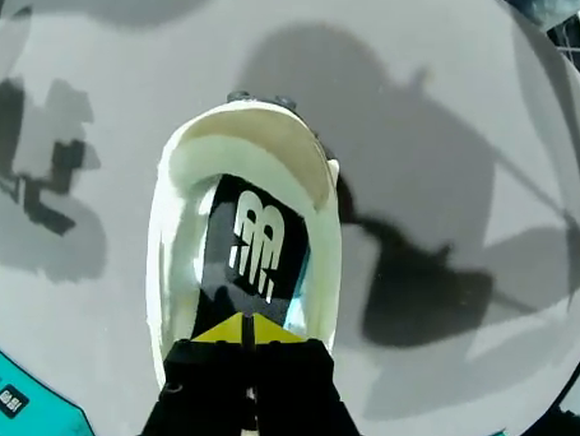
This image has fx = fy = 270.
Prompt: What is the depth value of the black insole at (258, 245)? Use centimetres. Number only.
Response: 14

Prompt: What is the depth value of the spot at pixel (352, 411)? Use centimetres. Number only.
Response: 22

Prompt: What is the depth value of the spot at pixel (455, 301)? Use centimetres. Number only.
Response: 20

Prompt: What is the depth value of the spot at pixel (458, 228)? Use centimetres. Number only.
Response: 19

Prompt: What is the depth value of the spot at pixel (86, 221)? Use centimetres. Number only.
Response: 18

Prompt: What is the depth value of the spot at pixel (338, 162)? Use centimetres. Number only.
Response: 18

